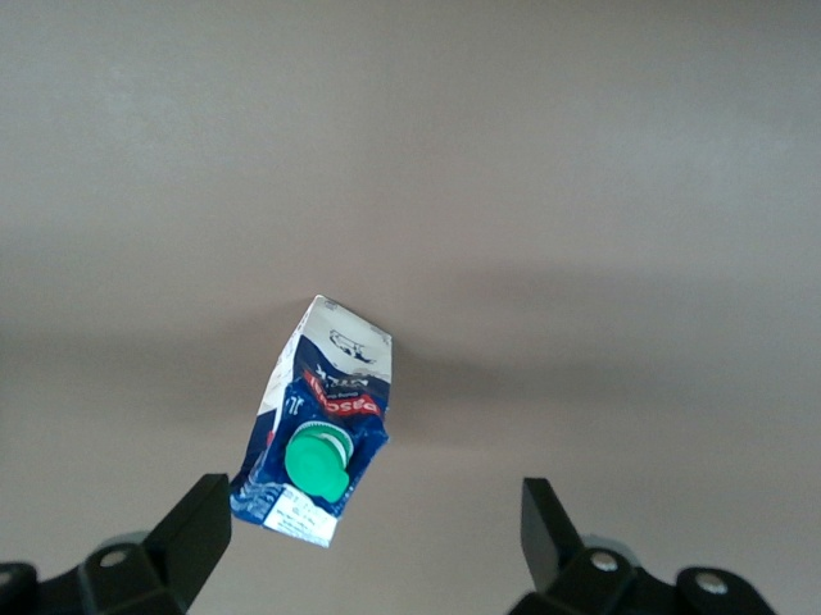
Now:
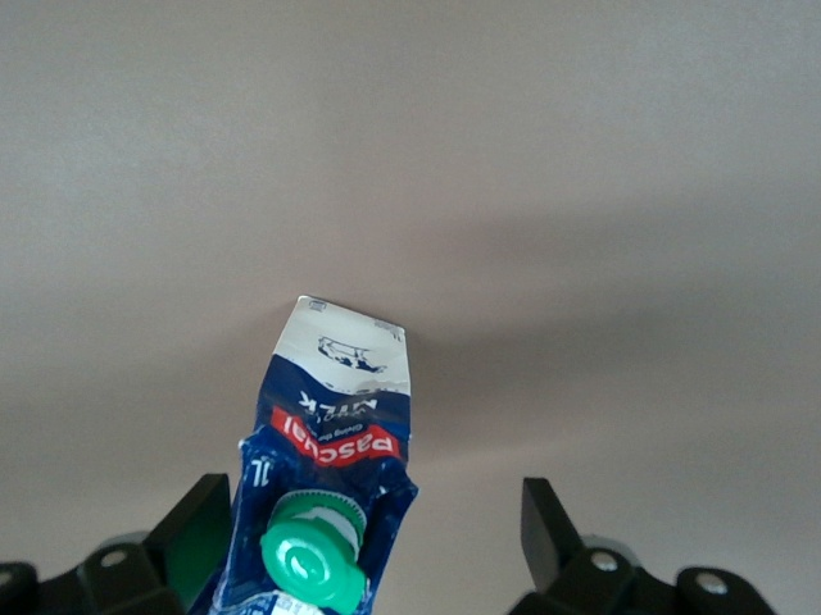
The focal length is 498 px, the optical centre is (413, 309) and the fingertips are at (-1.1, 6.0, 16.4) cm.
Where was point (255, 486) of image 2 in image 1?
[290, 413]
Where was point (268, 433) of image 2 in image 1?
[302, 383]
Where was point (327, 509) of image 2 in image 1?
[331, 435]
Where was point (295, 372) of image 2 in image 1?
[314, 350]
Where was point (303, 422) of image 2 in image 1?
[319, 383]
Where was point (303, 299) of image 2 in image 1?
[319, 298]
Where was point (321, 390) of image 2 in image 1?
[329, 366]
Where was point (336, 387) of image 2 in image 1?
[339, 367]
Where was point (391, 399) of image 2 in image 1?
[378, 382]
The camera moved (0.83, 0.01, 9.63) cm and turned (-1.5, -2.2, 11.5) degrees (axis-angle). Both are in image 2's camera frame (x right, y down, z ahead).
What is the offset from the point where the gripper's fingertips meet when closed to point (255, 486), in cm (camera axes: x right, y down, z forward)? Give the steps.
Same point in image 1: (290, 413)
Lens distortion: small
Corrected for the turn = (290, 413) rotated by (1.5, 2.2, -11.5) degrees = (332, 419)
Disparity in x = 332 − 255 = 77 px
Pixels from centre = 332 − 413 = -81 px
Depth = (focal length × move right − pixels from centre × move ahead) / disparity = (498 × 0.83 − (-81) × 9.63) / 77 = (413.34 − (-780.03)) / 77 = 1193.37 / 77 = 15.5 cm
Right of the camera = (x − centre x) × depth / focal length = (255 − 413) × 15.5 / 498 = -4.9 cm
Down from the camera = (y − centre y) × depth / focal length = (486 − 309) × 15.5 / 498 = 5.5 cm
From the fingertips = (right, down, depth) − fingertips = (-4.9, 5.5, 15.5) − (-1.1, 6.0, 16.4) = (-3.8, -0.5, -0.9) cm
Between the fingers? maybe
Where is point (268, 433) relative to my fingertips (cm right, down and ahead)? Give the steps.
Same point in image 1: (302, 383)
Lens distortion: small
Corrected for the turn = (302, 383) rotated by (1.5, 2.2, -11.5) degrees = (338, 388)
Disparity in x = 338 − 268 = 70 px
Pixels from centre = 338 − 413 = -75 px
Depth = (focal length × move right − pixels from centre × move ahead) / disparity = (498 × 0.83 − (-75) × 9.63) / 70 = (413.34 − (-722.25)) / 70 = 1135.59 / 70 = 16.2 cm
Right of the camera = (x − centre x) × depth / focal length = (268 − 413) × 16.2 / 498 = -4.7 cm
Down from the camera = (y − centre y) × depth / focal length = (433 − 309) × 16.2 / 498 = 4.0 cm
From the fingertips = (right, down, depth) − fingertips = (-4.7, 4.0, 16.2) − (-1.1, 6.0, 16.4) = (-3.6, -2.0, -0.2) cm
Between the fingers? no
